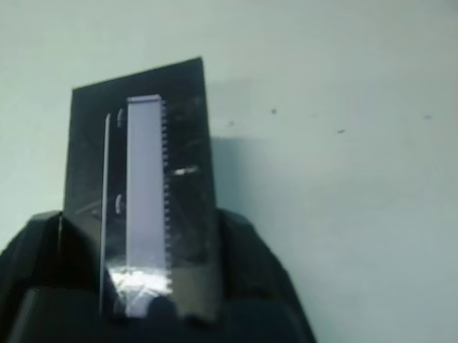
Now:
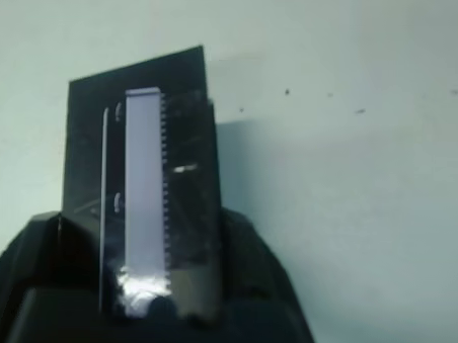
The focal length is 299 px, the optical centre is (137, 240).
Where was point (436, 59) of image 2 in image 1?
[411, 87]
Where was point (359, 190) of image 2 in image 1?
[340, 202]
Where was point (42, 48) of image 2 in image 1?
[46, 58]
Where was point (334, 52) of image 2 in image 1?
[318, 77]
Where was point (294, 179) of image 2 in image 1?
[280, 189]
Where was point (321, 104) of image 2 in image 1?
[306, 123]
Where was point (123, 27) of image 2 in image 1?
[125, 45]
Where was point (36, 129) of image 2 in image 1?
[35, 132]
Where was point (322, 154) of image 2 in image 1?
[306, 167]
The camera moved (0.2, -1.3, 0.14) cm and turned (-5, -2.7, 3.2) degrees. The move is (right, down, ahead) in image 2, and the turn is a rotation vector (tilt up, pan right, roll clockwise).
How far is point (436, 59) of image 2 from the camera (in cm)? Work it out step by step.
In image 1: (411, 87)
Lens distortion: too large to triangulate
Depth ≈ 12.3 cm
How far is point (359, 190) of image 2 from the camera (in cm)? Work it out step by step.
In image 1: (340, 202)
Lens distortion: small
Without the rotation = (340, 202) rotated by (5, 2.7, -3.2) degrees = (362, 161)
Disparity in y = 161 − 190 = -29 px
Pixels from centre = 161 − 240 = -79 px
Depth = (focal length × move down − pixels from centre × move ahead) ÷ disparity = (299 × (-1.3) − (-79) × 0.14) ÷ (-29) = (-388.7 − (-11.06)) ÷ (-29) = -377.64 ÷ (-29) = 13.0 cm
